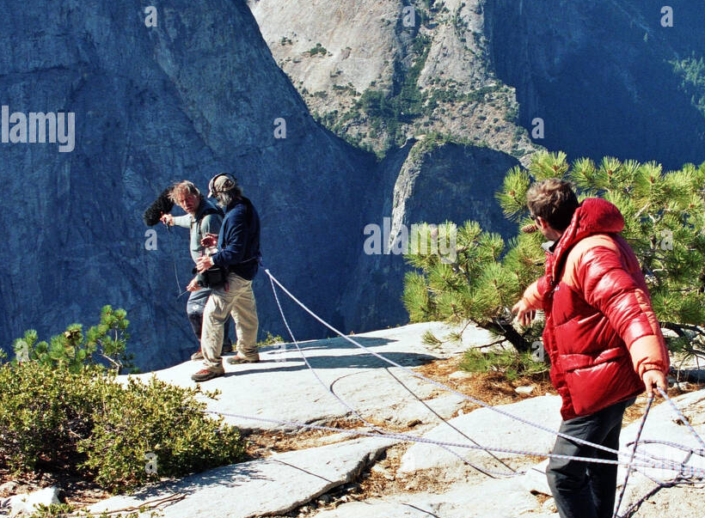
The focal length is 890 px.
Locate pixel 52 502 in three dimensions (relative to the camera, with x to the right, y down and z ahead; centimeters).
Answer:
(-201, 164, 610)

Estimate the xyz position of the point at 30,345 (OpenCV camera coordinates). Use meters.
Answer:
(-3.51, 0.95, 9.99)

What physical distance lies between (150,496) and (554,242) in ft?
11.1

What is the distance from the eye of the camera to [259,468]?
22.6ft

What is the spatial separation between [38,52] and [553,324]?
82684 mm

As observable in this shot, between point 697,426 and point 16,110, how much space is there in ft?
261

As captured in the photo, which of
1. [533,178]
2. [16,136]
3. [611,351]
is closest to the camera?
[611,351]

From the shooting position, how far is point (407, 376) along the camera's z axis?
31.4 ft

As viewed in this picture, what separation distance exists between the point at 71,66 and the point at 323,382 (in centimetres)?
7863

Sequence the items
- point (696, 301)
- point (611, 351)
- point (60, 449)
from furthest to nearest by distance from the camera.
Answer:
1. point (696, 301)
2. point (60, 449)
3. point (611, 351)

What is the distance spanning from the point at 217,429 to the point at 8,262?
7720cm

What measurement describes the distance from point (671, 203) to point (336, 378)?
3.92 metres

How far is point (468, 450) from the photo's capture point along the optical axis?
7.21 metres

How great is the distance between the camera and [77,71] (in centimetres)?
8201

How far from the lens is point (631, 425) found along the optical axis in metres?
7.51

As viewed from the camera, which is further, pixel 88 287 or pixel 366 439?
pixel 88 287

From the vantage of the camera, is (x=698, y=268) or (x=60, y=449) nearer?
(x=60, y=449)

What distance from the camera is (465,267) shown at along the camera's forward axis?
9466mm

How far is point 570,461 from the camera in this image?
4893 millimetres

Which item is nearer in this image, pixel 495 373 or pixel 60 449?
pixel 60 449

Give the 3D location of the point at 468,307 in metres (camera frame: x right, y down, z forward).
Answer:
(1.17, 0.49, 8.93)

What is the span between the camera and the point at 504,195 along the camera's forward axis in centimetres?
882

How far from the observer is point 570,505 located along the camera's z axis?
4983mm
